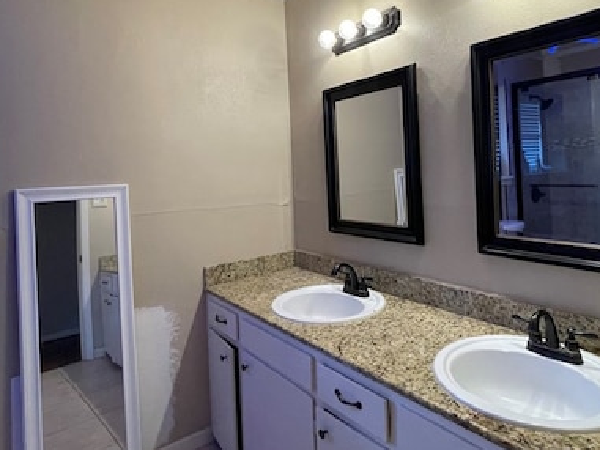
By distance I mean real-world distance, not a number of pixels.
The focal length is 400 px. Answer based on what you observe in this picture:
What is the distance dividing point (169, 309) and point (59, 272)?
52 centimetres

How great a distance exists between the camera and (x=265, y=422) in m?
1.80

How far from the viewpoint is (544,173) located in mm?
1276

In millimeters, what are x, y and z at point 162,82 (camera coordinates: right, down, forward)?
(-672, -721, 1982)

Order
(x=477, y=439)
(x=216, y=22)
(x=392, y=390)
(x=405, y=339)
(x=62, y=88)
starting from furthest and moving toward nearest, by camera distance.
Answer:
(x=216, y=22) → (x=62, y=88) → (x=405, y=339) → (x=392, y=390) → (x=477, y=439)

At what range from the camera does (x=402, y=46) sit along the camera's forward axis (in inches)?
64.8

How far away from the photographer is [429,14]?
151cm

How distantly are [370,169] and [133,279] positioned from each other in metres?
1.24

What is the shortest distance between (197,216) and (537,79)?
1.68m

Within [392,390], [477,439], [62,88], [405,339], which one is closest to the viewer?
[477,439]

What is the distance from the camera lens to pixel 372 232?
1918 millimetres

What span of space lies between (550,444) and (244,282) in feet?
5.24

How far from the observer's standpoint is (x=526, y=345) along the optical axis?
125 cm

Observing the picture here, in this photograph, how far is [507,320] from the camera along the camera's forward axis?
1.43 meters

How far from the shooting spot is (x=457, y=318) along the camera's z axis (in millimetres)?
1550

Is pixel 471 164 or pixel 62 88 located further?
pixel 62 88

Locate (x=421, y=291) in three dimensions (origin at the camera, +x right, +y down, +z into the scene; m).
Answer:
(0.53, 0.27, 1.73)

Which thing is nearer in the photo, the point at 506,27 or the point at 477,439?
the point at 477,439

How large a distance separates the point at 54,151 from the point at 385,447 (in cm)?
169

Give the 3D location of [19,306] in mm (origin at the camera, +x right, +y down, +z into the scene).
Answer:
(-1099, 299, 1771)

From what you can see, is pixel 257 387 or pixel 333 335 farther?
pixel 257 387

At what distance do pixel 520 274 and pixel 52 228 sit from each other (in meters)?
1.87

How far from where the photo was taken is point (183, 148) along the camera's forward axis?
2.08 meters
